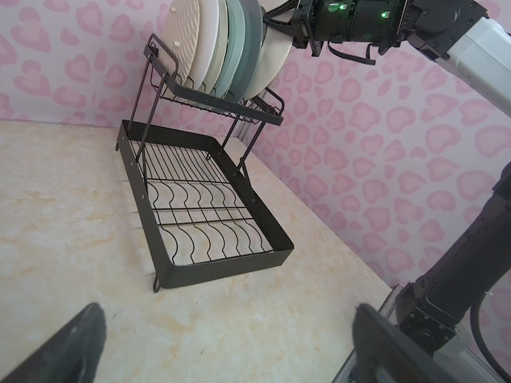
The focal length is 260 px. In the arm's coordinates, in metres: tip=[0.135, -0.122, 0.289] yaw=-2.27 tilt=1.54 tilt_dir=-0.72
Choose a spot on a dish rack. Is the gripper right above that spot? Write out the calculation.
Dish rack: pixel (226, 270)
Going straight down, the gripper lands: below the image
Gap right in the image ≈ 0.117 m
Gap up in the image ≈ 0.253 m
Image right, in the arm's axes = (cos(yaw), sin(yaw)) = (cos(-2.27), sin(-2.27)) = (-0.644, -0.765)
Image up, in the arm's axes = (-sin(yaw), cos(yaw)) = (0.765, -0.644)
Move = gap right × image right + gap up × image up = 0.117 × (-0.644, -0.765) + 0.253 × (0.765, -0.644) = (0.118, -0.252) m
Goal = tip + move = (0.135, -0.122) + (0.118, -0.252) = (0.253, -0.374) m
Distance to move = √(0.118² + (-0.252)²) = 0.278 m
Lined up (within 0.02 m)? 0.278 ≥ 0.02, so no
